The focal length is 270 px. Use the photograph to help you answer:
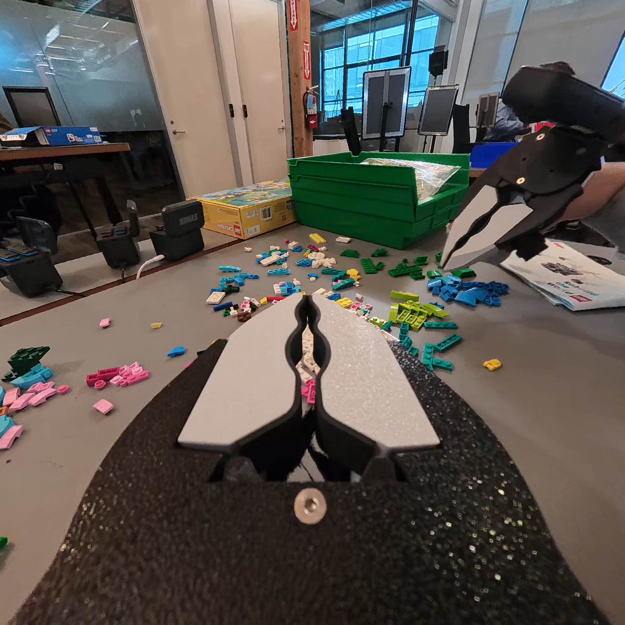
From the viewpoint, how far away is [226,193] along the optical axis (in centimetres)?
61.4

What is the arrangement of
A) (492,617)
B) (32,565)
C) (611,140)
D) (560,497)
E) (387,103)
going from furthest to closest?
(387,103) > (611,140) > (560,497) > (32,565) > (492,617)

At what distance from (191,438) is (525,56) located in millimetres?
7524

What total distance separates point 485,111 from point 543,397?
405.7cm

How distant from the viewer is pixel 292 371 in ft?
0.27

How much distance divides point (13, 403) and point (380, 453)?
298 mm

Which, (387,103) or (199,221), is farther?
(387,103)

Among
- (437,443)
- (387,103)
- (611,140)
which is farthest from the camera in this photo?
(387,103)

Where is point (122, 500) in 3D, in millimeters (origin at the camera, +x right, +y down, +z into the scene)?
(-37, 37, 52)

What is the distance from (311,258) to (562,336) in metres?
0.32

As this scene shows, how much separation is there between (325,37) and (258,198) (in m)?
6.33

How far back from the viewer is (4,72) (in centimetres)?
231.9

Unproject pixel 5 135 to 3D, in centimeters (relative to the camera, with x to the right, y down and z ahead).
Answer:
(-140.9, -81.1, 123.6)

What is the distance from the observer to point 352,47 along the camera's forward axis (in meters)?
4.85

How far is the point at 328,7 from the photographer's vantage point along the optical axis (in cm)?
433.9

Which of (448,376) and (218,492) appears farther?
(448,376)

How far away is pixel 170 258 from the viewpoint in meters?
0.45

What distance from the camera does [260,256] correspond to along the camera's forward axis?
0.46 meters

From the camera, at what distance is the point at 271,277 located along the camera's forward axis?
0.40 metres

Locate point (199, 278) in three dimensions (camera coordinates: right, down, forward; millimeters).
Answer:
(-170, -51, 407)

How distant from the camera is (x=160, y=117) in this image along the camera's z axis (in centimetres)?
329.9

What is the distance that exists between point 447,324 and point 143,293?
385 millimetres

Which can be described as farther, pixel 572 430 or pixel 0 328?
pixel 0 328
